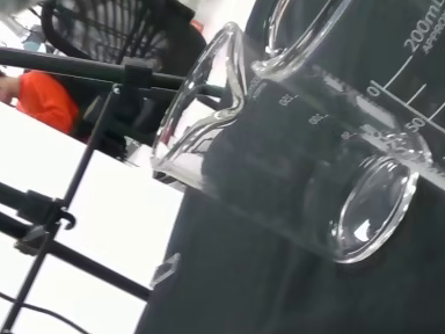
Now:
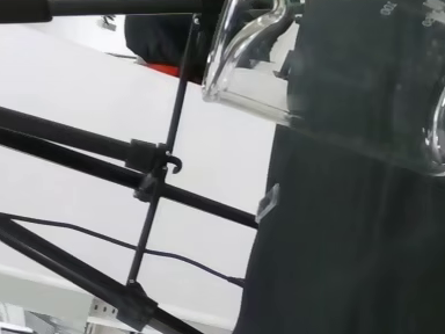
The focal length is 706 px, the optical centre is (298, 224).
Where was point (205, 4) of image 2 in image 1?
[128, 76]
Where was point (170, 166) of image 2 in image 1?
[64, 222]
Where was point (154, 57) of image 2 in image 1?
[44, 110]
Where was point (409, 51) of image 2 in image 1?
[328, 156]
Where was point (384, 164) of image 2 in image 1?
[290, 246]
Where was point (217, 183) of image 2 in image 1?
[93, 246]
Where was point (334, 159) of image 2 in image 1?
[240, 236]
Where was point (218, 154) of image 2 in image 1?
[99, 217]
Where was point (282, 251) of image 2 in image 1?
[176, 315]
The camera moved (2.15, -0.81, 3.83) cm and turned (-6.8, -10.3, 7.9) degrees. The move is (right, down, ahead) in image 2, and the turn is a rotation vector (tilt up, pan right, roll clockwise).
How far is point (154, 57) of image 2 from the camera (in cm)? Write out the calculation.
Match in image 1: (44, 110)
Lens distortion: small
Without the rotation = (44, 110) rotated by (6.8, 10.3, -7.9) degrees = (157, 57)
Parallax in x = 157 - 154 = 3 px, too small to triangulate
Depth ~ 313.0 cm
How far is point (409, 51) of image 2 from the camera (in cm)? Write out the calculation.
Match in image 1: (328, 156)
Lens distortion: small
Without the rotation = (328, 156) rotated by (6.8, 10.3, -7.9) degrees = (443, 55)
Parallax in x = 443 - 409 = 34 px
Pixels from centre = 443 - 298 = 145 px
Depth = (focal length * move right - pixels from centre * move ahead) / parallax = (706 * 2.15 - 145 * 3.83) / 34 = (1517.9 - 555.35) / 34 = 962.55 / 34 = 28.3 cm
